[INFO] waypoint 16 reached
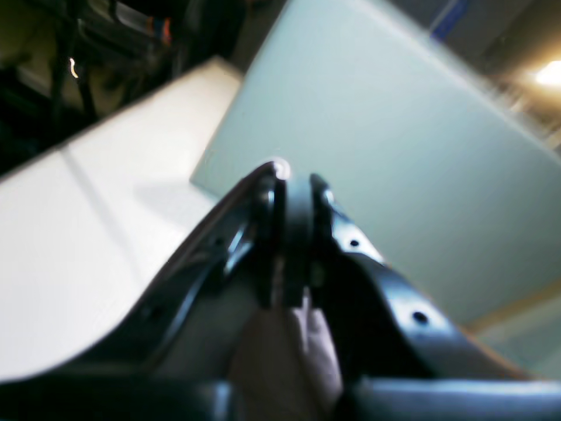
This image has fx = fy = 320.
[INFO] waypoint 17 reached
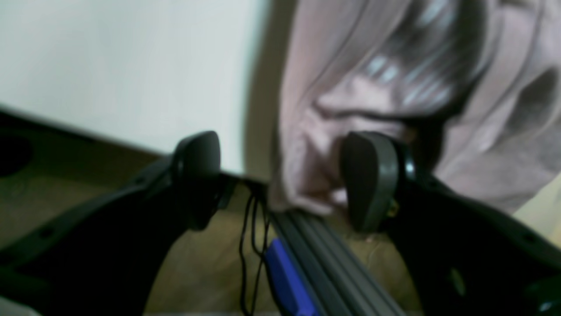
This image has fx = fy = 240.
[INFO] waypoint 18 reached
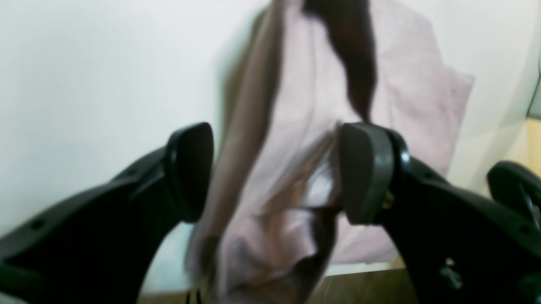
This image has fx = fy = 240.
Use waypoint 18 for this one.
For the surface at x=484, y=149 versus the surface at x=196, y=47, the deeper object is the surface at x=484, y=149.
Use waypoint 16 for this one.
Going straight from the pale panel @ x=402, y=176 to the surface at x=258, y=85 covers 31.1 centimeters.
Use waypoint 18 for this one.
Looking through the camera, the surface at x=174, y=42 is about 11.6 centimeters away.
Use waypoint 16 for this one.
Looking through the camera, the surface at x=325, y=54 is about 49.5 centimeters away.
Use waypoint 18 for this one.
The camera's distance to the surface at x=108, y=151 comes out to 11.5 centimeters.
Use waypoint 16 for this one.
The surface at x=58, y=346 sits 36.5 centimeters from the camera.
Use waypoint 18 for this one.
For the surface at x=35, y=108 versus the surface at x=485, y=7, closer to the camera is the surface at x=35, y=108.
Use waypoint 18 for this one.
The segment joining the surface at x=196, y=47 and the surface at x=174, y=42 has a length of 1.0 centimeters.
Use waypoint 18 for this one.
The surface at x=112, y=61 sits 10.7 centimeters from the camera.
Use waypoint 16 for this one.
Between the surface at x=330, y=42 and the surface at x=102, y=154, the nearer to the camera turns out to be the surface at x=330, y=42.
